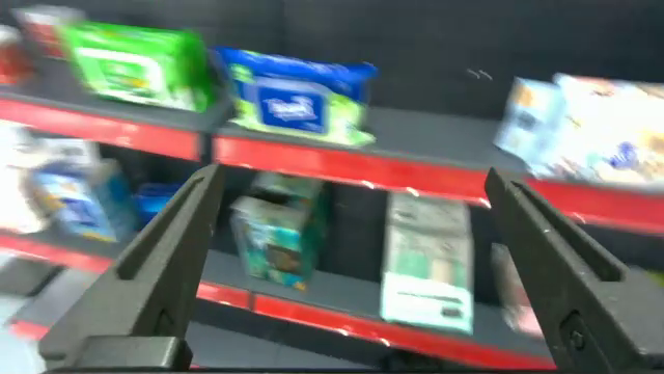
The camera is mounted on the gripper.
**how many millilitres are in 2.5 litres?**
2.5 litres is 2500 millilitres.

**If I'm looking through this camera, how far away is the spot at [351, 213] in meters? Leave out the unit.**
0.845

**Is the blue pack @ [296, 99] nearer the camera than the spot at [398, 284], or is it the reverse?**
blue pack @ [296, 99]

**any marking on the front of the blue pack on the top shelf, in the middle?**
white lettering on a blue label

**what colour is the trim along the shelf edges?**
red

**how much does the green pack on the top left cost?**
Can't tell, no readable price for it in the photo.

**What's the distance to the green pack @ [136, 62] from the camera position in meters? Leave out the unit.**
0.474

